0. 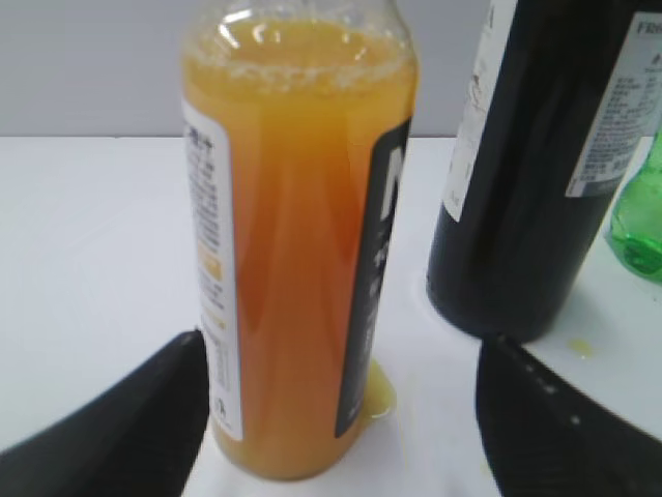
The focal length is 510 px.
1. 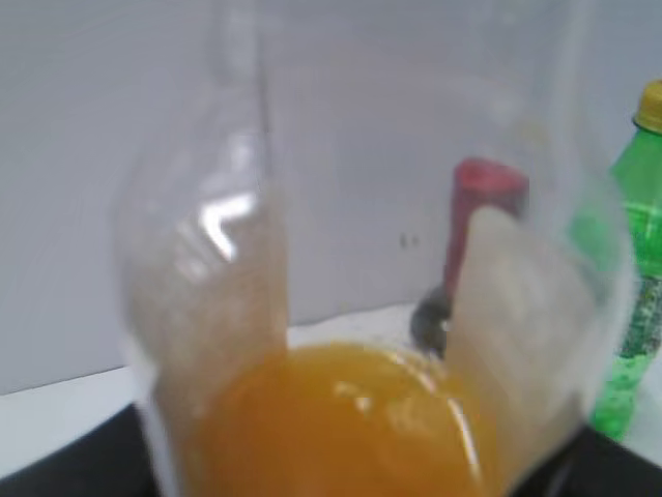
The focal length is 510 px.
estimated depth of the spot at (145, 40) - 27.0 cm.
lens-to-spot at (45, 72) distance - 26.1 cm.
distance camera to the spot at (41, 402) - 32.9 cm.
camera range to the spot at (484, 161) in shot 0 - 17.6 cm.
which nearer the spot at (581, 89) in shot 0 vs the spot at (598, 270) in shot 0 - The spot at (581, 89) in shot 0.
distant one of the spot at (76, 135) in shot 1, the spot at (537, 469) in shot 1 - The spot at (76, 135) in shot 1.
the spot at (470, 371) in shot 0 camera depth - 20.4 cm.
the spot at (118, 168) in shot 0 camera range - 31.2 cm.
